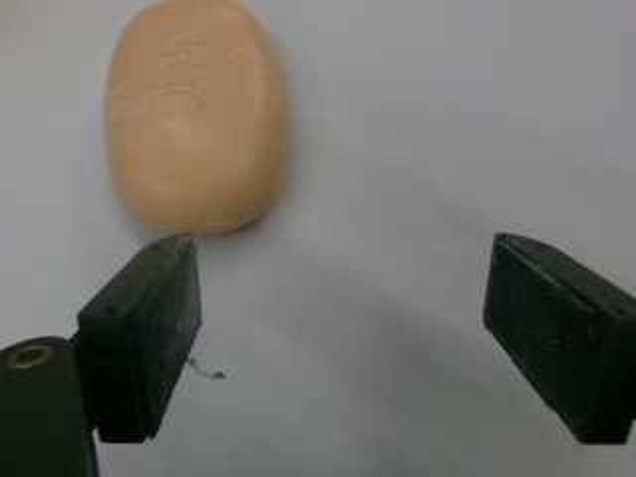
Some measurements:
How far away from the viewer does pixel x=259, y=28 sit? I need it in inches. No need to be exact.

About 6 in from the camera.

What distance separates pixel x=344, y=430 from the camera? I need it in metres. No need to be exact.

About 0.12 m.

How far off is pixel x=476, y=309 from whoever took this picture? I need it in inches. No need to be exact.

I'd estimate 5 in.

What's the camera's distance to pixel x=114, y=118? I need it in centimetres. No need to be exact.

Approximately 13 cm.

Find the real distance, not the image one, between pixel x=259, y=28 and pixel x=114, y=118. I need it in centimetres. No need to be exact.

Straight line: 5 cm.

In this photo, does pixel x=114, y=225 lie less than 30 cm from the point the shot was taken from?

Yes

